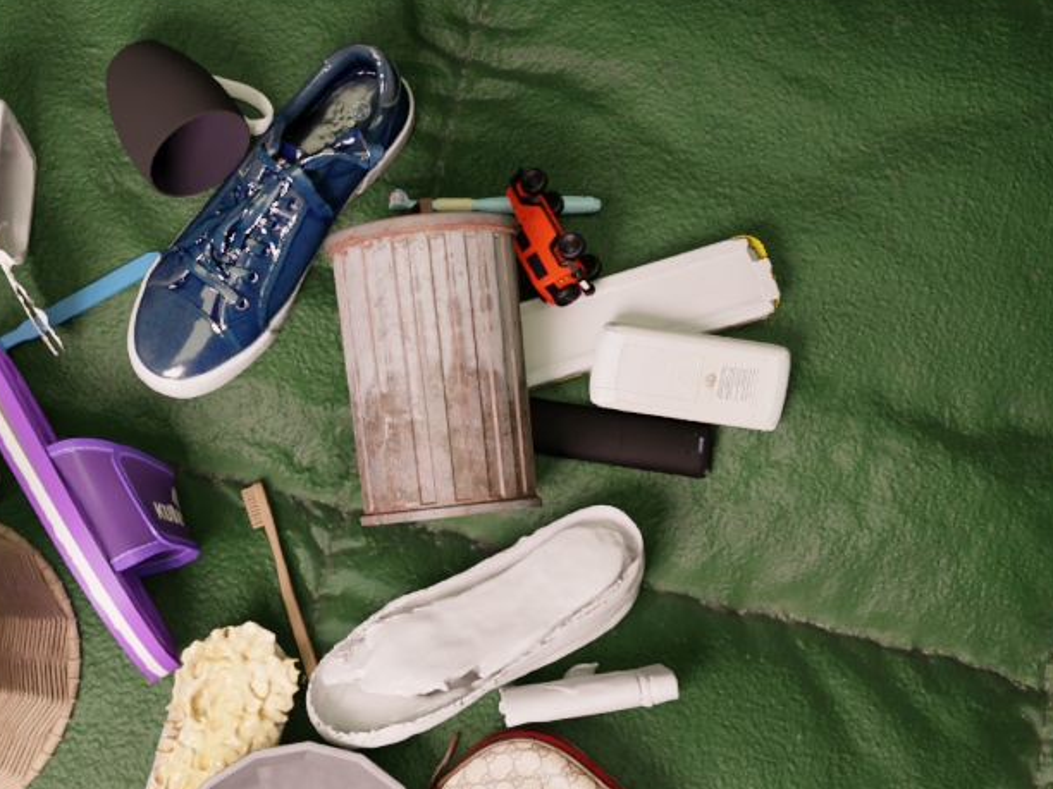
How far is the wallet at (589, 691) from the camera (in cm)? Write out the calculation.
Opposite edges: (499, 702), (676, 676)
True size across the line of sight ~ 11.8 cm
Size in the image = sqrt((676 - 499)**2 + (702 - 676)**2) = 179 px
Focal length ~ 1580 px
Depth = focal length * true size / size in the image = 1580 * 11.8 / 179 = 104.2 cm
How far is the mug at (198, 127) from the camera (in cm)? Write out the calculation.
Opposite edges: (105, 73), (249, 147)
True size across the line of sight ~ 11.8 cm
Size in the image = sqrt((249 - 105)**2 + (147 - 73)**2) = 162 px
Depth = focal length * true size / size in the image = 1580 * 11.8 / 162 = 115.1 cm
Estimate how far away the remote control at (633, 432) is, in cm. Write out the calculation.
Opposite edges: (531, 423), (713, 451)
True size across the line of sight ~ 13.0 cm
Size in the image = sqrt((713 - 531)**2 + (451 - 423)**2) = 184 px
Depth = focal length * true size / size in the image = 1580 * 13.0 / 184 = 111.6 cm
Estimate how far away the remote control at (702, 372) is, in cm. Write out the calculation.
Opposite edges: (592, 363), (786, 391)
True size across the line of sight ~ 13.7 cm
Size in the image = sqrt((786 - 592)**2 + (391 - 363)**2) = 196 px
Depth = focal length * true size / size in the image = 1580 * 13.7 / 196 = 110.4 cm
